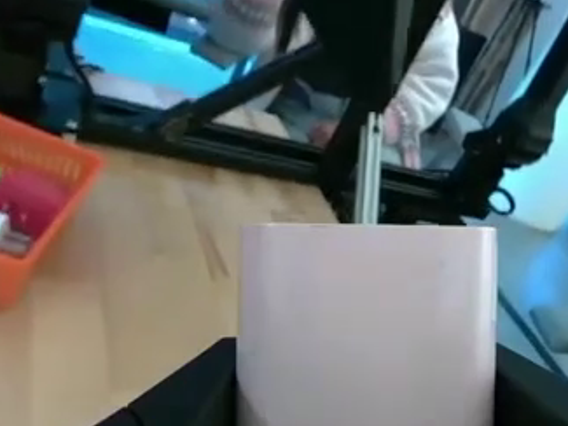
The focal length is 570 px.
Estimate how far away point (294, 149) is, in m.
0.720
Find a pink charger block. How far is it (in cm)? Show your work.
Position in the image: (366, 369)
Opposite edges: (236, 364), (493, 368)
Apparent size = √((493 - 236)² + (368 - 364)²) = 257 px
Physical size ≈ 4.1 cm
Depth = focal length × physical size / apparent size = 570 × 4.1 / 257 = 9.1 cm
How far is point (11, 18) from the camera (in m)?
0.454
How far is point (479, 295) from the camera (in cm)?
8.9
